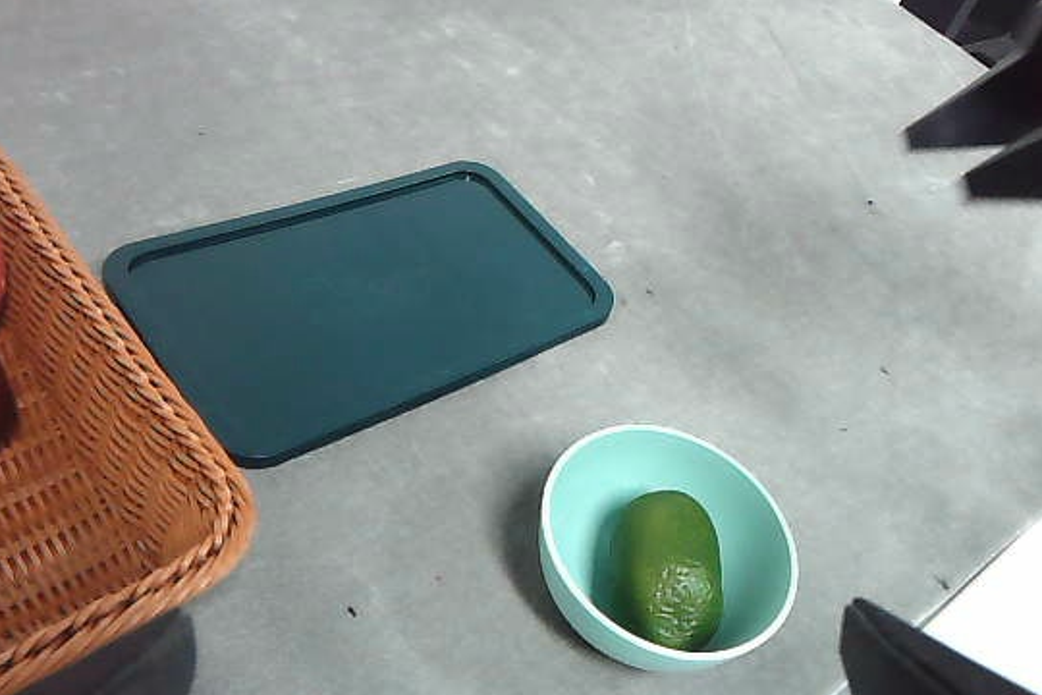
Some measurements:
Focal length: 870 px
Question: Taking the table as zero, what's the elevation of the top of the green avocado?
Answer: 49 mm

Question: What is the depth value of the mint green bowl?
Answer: 430 mm

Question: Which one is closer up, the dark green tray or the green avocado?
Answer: the green avocado

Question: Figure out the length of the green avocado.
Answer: 74 mm

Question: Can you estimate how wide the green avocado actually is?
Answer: 47 mm

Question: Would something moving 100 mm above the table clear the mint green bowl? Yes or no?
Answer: yes

